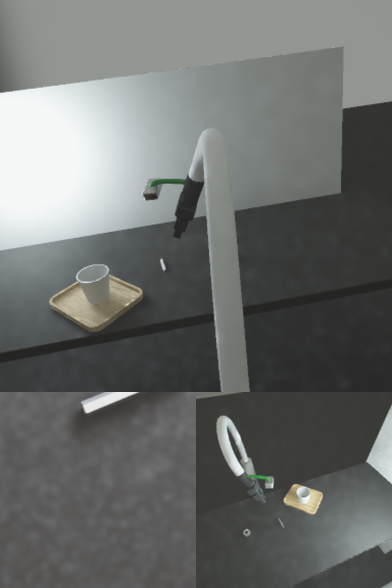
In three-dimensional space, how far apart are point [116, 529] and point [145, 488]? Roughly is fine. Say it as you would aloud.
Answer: Three centimetres.
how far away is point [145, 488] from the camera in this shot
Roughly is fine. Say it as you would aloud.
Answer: Twenty-eight centimetres.
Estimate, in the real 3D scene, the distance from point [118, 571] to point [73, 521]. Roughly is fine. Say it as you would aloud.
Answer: Four centimetres.
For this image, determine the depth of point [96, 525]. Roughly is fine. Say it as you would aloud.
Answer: Twenty-eight centimetres.
